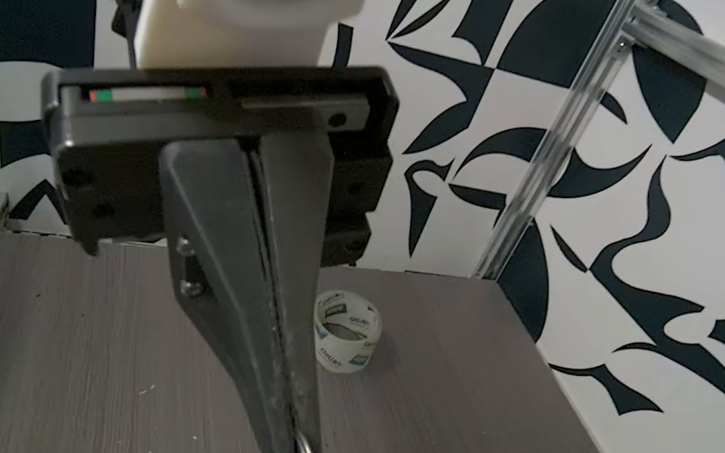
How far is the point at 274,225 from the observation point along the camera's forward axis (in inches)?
5.47

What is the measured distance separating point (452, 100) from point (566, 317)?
33.7 cm

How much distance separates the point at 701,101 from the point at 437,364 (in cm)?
42.6

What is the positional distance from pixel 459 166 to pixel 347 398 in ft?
1.29

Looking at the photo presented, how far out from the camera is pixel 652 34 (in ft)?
2.31

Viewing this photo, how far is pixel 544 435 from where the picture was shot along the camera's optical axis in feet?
2.16

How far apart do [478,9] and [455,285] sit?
1.218ft

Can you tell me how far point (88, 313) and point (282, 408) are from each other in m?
0.53

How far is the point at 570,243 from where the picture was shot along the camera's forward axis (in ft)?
2.67

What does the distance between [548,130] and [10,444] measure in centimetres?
76.7

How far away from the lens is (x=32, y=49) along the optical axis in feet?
1.99

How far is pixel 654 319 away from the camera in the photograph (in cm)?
67.0

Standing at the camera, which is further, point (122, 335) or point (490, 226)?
point (490, 226)

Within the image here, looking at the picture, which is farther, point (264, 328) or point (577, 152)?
point (577, 152)

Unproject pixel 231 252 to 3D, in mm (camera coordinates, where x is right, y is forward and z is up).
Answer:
(-33, 134, -6)

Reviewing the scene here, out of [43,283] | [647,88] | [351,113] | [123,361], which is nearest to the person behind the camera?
[351,113]

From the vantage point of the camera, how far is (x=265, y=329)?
13.1 centimetres

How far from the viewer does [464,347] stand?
2.440ft

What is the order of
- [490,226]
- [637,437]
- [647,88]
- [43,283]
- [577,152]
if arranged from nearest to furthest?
1. [43,283]
2. [637,437]
3. [647,88]
4. [577,152]
5. [490,226]

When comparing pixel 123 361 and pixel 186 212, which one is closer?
pixel 186 212

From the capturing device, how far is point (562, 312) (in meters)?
0.81

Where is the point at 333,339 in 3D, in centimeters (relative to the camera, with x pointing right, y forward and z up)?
(-3.5, 60.4, -12.2)

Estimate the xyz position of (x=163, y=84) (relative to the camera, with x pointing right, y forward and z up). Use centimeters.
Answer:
(-5.5, 15.0, 3.6)
